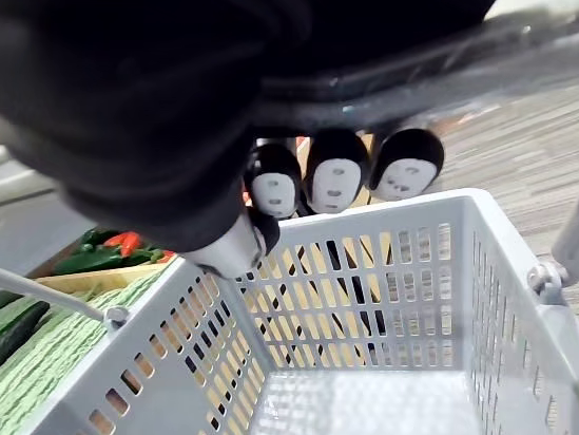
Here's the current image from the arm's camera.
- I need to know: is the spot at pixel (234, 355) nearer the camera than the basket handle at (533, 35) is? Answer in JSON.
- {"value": false}
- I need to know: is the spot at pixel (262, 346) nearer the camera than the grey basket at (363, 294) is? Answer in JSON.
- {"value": false}
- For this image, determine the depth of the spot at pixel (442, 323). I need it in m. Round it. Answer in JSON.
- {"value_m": 0.30}
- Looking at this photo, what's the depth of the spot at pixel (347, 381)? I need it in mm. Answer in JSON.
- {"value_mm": 335}
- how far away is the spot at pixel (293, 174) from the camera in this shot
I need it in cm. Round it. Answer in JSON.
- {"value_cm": 9}
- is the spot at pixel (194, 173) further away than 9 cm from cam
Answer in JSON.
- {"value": false}
